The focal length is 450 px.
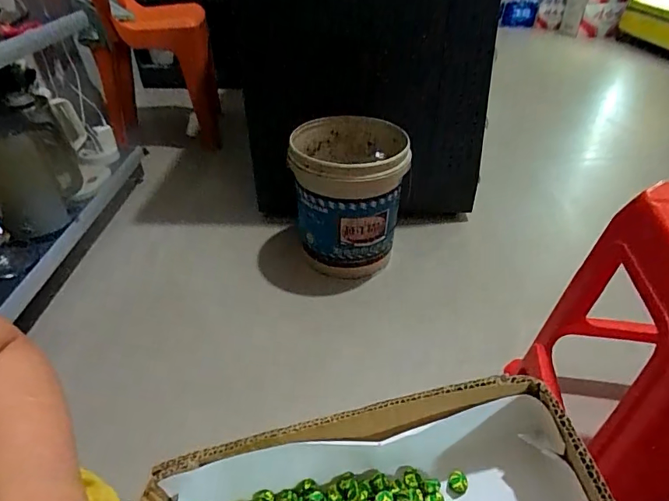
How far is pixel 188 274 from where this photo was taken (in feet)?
3.845

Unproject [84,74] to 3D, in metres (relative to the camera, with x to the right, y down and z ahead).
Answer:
(-0.931, -0.658, 1.673)

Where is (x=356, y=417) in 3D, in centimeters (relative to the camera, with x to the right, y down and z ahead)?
(1.5, 11.4, 30.6)

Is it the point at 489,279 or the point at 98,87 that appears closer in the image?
the point at 489,279

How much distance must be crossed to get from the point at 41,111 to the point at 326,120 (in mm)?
740

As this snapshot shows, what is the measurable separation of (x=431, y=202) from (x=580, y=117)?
1.032m

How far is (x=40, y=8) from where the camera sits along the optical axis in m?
1.290

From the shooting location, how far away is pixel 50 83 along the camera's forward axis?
147.8cm

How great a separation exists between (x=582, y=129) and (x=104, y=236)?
182.1 centimetres

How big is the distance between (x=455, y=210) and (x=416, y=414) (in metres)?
1.096

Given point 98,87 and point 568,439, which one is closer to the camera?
point 568,439

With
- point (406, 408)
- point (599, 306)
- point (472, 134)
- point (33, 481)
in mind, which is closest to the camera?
point (33, 481)

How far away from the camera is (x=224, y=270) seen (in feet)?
3.869

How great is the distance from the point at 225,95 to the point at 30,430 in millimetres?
1785

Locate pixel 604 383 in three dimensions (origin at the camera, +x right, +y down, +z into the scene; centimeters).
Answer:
(54.2, 26.6, 88.9)

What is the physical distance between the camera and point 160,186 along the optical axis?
165.0 cm

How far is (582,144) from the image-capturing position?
1.752m

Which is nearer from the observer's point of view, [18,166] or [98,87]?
[18,166]

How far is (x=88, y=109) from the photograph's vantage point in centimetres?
141.9

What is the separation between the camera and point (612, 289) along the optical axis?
0.954 meters

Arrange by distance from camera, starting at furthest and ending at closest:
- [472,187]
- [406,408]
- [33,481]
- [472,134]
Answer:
1. [472,187]
2. [472,134]
3. [406,408]
4. [33,481]

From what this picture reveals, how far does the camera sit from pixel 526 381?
0.294 metres

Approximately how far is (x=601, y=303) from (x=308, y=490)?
0.906m
